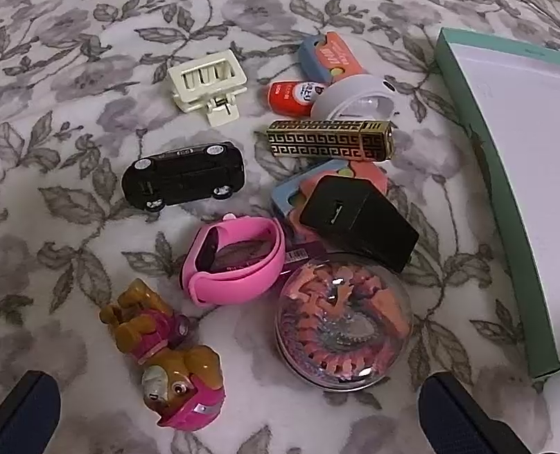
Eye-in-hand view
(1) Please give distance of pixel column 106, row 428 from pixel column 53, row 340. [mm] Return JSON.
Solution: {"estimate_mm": 61}
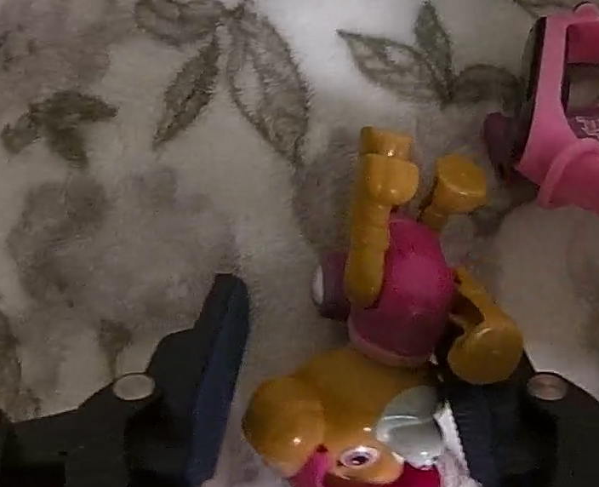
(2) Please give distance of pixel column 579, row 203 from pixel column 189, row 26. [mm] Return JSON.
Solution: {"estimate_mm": 109}
